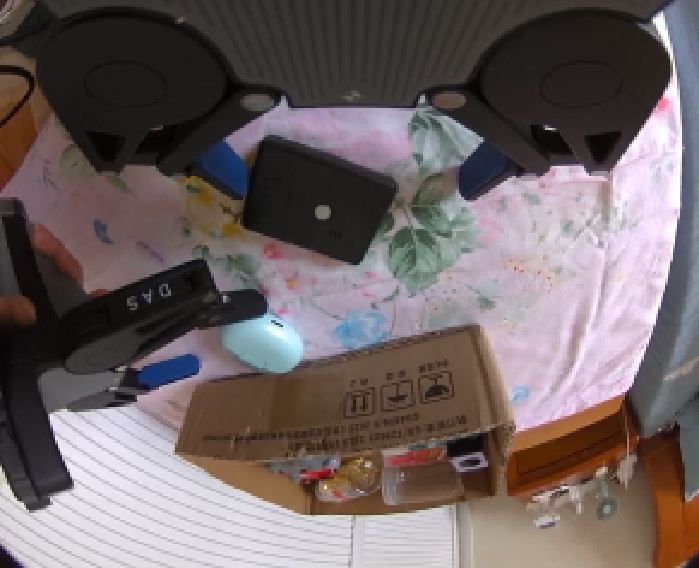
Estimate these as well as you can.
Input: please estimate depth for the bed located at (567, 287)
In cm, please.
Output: 18.6 centimetres
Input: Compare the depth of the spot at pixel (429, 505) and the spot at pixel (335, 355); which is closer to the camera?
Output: The spot at pixel (335, 355)
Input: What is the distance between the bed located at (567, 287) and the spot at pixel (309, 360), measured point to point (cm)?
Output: 19.3 centimetres
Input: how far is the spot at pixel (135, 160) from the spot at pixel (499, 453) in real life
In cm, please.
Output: 26.7 centimetres
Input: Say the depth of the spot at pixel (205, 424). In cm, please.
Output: 21.9 centimetres
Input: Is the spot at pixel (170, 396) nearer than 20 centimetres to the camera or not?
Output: No
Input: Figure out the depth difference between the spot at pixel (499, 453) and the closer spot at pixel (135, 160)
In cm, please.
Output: 11.6 centimetres
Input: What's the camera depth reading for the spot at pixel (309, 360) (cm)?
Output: 23.7 centimetres
